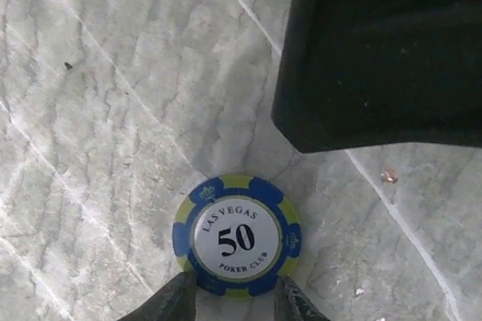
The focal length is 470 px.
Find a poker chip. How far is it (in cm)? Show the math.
Location: (236, 233)
Edges: (173, 236), (301, 236)
Apparent size = 301 - 173 = 128 px
Real size: about 4.0 cm
Distance = focal length * real size / apparent size = 470 * 4.0 / 128 = 14.7 cm
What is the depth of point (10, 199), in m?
0.146
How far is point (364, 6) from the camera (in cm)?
6.6
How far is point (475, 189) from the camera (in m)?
0.143
